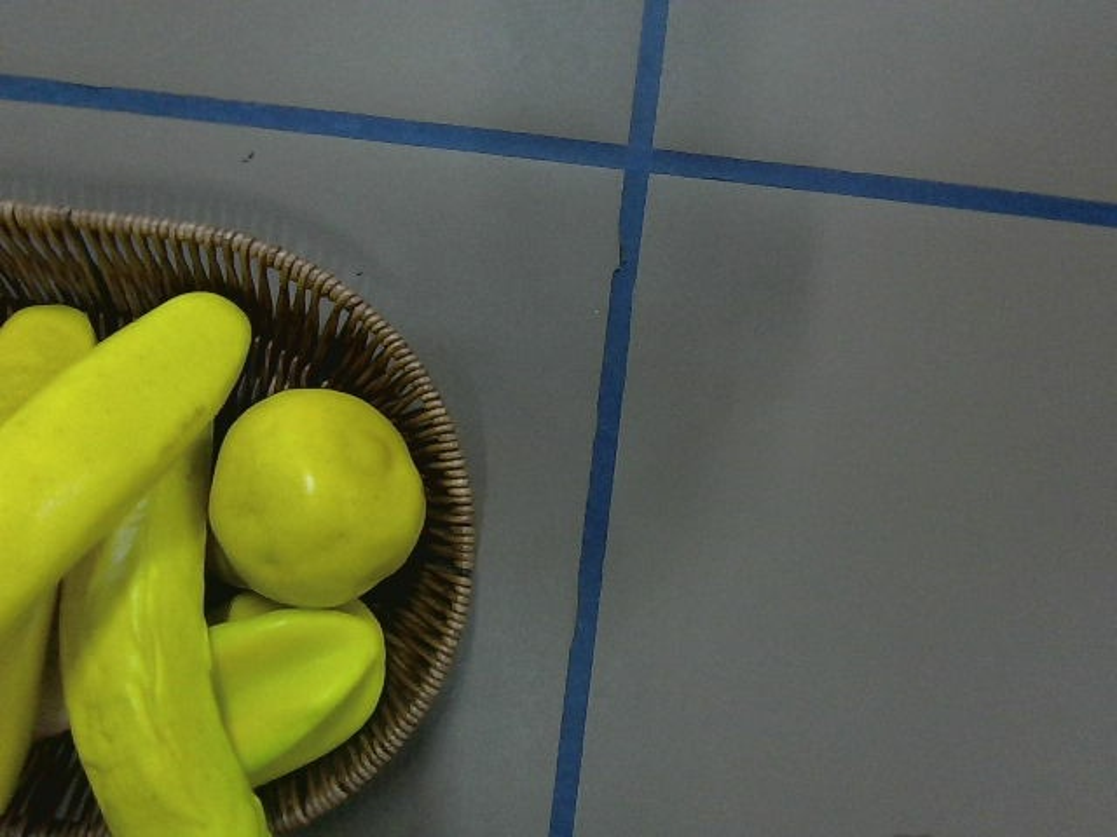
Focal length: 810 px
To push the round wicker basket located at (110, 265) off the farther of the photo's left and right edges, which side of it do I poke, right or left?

left

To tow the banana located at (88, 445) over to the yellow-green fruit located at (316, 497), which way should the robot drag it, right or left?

right

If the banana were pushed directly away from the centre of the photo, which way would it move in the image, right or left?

left

